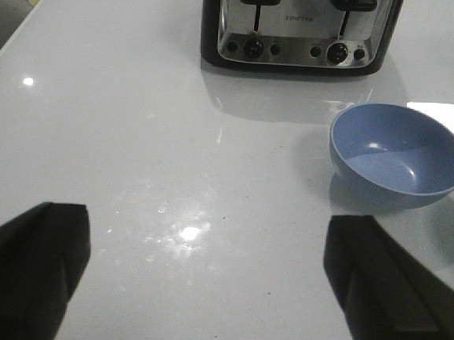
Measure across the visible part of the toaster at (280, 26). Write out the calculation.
True size ≈ 25.6 cm
Opposite edges: (201, 26), (394, 26)
Apparent size = 394 - 201 = 193 px
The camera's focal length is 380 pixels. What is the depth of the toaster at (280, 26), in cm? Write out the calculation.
Distance = focal length × true size / apparent size = 380 × 25.6 / 193 = 50.4 cm
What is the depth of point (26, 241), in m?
0.087
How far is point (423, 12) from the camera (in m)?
0.738
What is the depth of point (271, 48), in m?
0.540
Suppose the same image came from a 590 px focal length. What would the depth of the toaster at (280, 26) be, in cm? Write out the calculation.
Distance = focal length × true size / apparent size = 590 × 25.6 / 193 = 78.3 cm
